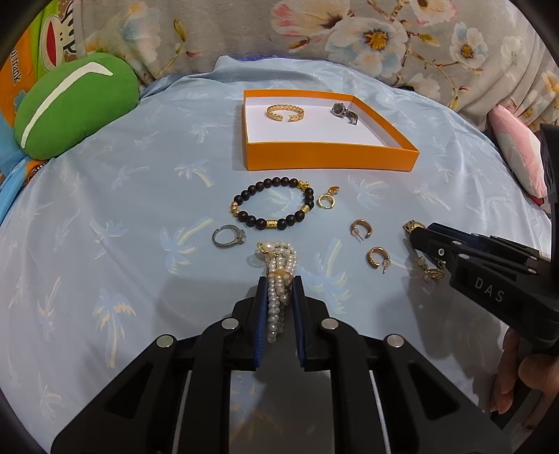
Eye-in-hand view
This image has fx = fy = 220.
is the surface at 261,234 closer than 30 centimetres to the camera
Yes
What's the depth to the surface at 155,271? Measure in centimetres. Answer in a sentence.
The z-distance from the camera to the surface at 155,271 is 13.0 centimetres.
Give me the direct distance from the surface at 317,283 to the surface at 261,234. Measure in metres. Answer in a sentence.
Measured point to point, the surface at 317,283 and the surface at 261,234 are 0.054 metres apart.
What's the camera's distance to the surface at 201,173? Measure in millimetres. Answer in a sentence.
Looking through the camera, the surface at 201,173 is about 202 millimetres away.
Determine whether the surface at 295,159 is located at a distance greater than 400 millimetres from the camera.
No
